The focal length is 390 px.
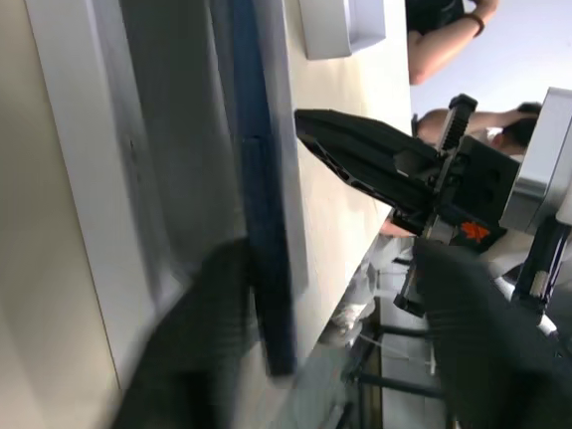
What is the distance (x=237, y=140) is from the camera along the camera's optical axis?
0.084 m

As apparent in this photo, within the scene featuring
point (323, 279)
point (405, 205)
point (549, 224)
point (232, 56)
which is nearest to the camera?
point (232, 56)

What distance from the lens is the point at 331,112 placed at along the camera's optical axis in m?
0.188

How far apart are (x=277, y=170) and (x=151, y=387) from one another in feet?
0.156

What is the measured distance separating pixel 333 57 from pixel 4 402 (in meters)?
0.210

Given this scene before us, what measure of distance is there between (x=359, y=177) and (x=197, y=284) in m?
0.118

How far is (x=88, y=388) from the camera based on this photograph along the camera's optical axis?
4.16 inches

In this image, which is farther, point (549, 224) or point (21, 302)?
point (549, 224)

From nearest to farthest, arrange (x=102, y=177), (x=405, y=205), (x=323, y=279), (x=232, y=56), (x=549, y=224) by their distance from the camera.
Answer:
(x=232, y=56), (x=102, y=177), (x=549, y=224), (x=405, y=205), (x=323, y=279)

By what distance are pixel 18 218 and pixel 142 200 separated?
29 millimetres

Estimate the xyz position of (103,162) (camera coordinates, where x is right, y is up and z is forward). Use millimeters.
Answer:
(-46, 13, 99)

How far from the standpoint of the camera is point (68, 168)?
0.316 ft

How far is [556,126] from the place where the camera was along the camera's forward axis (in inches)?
4.88

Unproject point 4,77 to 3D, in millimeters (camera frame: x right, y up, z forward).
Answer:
(-61, 30, 85)

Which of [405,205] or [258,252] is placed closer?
[258,252]

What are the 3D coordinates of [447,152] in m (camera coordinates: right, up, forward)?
(0.078, 0.030, 0.185)

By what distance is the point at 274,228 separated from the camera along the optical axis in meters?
0.087

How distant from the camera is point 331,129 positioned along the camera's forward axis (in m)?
0.187

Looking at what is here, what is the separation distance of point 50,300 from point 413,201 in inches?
5.91

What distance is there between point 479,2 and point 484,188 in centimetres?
95.5

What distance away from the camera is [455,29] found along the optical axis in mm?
853

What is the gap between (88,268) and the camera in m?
0.104

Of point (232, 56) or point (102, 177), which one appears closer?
point (232, 56)
